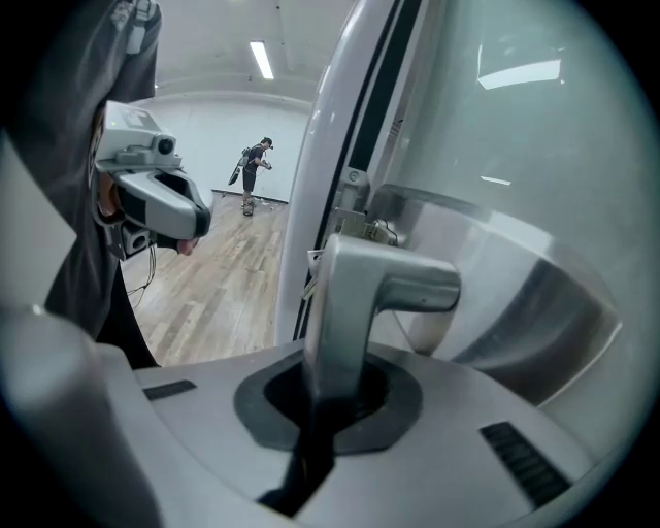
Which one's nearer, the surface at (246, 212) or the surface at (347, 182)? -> the surface at (347, 182)
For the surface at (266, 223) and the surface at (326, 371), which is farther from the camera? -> the surface at (266, 223)
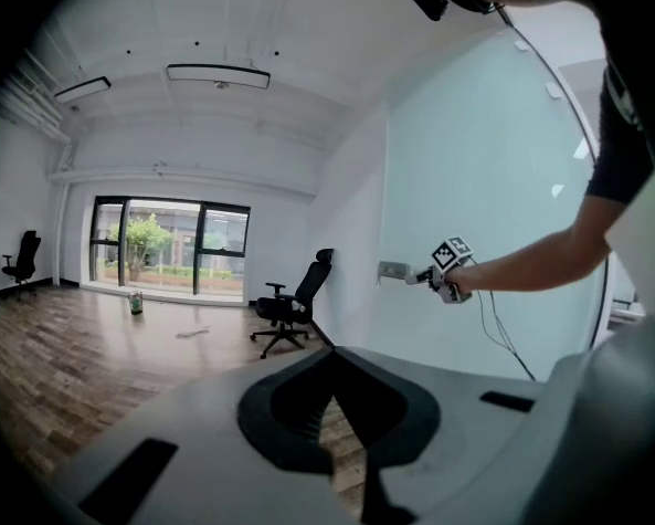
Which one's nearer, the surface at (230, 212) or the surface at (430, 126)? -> the surface at (430, 126)
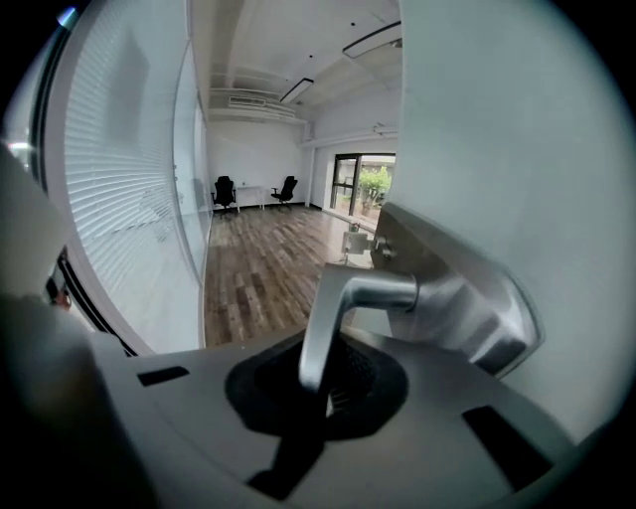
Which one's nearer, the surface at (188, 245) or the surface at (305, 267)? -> the surface at (188, 245)
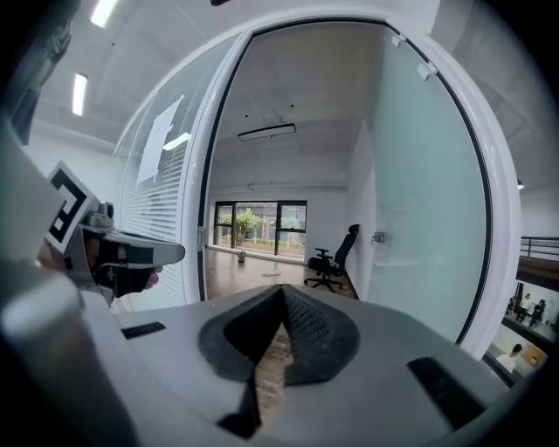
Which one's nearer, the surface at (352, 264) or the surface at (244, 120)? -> the surface at (352, 264)
